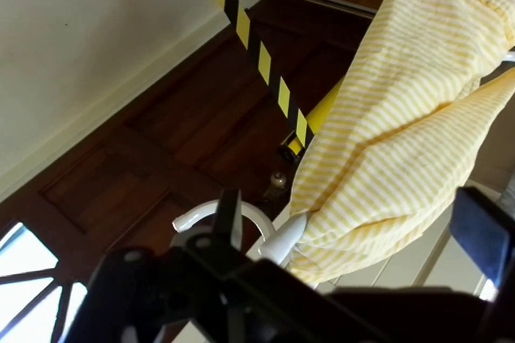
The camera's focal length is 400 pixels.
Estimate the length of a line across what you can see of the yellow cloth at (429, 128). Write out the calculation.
Real size ≈ 13.2 cm
Endpoints: (344, 81), (476, 155)
Size in pixels = √((476 − 344)² + (155 − 81)²) = 151 px
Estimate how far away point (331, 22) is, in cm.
186.2
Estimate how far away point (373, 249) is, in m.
0.33
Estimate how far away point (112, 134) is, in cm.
153.7
